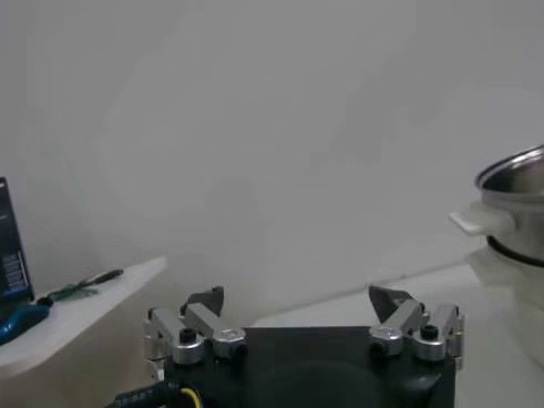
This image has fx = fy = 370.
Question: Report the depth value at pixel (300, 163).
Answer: 0.738 meters

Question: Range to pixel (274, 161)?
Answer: 0.746 meters

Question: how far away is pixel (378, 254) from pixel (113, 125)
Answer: 0.625 meters

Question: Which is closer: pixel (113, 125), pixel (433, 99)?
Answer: Pixel (433, 99)

